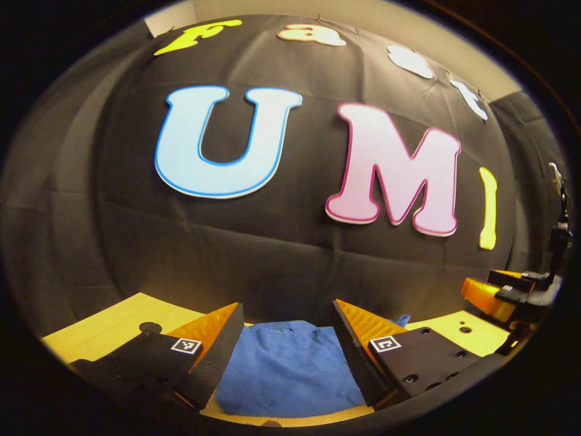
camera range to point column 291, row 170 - 37.3 cm
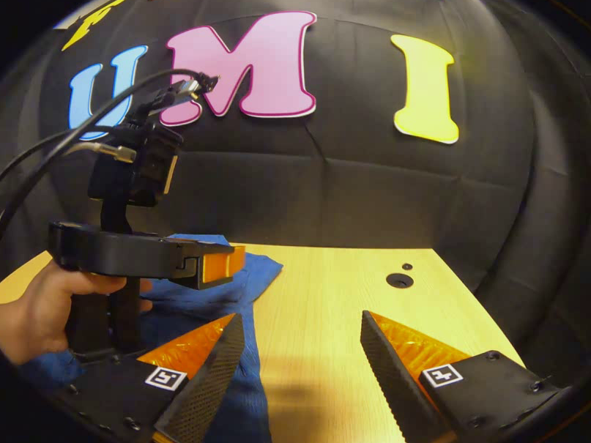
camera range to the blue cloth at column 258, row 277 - 38.7 cm
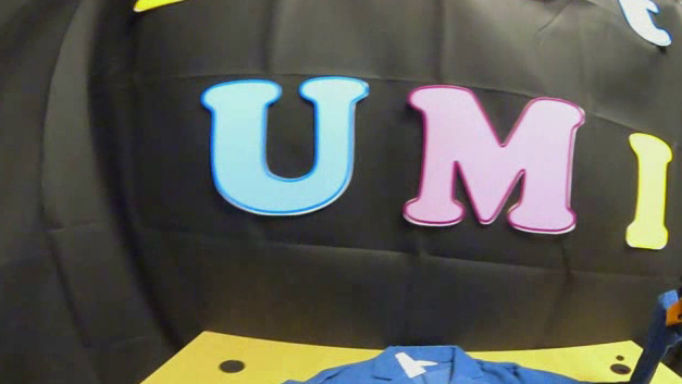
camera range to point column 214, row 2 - 68.9 cm
